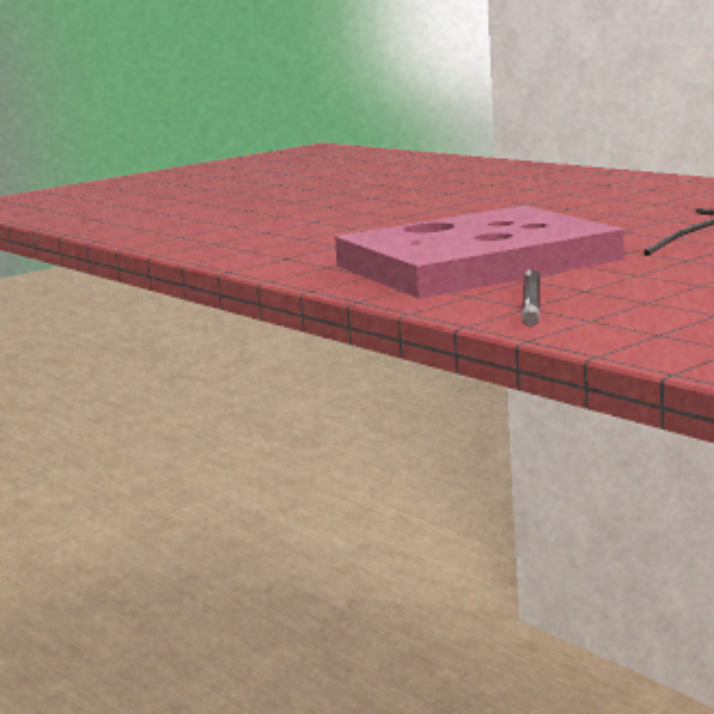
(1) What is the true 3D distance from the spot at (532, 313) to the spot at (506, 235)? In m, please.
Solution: 0.187m
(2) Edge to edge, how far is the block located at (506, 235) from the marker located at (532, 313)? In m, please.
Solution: 0.006m
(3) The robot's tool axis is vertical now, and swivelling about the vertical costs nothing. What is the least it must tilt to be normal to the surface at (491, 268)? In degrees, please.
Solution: 90°
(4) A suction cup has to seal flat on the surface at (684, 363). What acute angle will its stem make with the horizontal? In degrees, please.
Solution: 90°
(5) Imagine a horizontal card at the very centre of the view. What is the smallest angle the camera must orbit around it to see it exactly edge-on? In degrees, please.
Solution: 16°
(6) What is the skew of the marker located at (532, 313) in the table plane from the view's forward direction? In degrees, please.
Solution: 9°
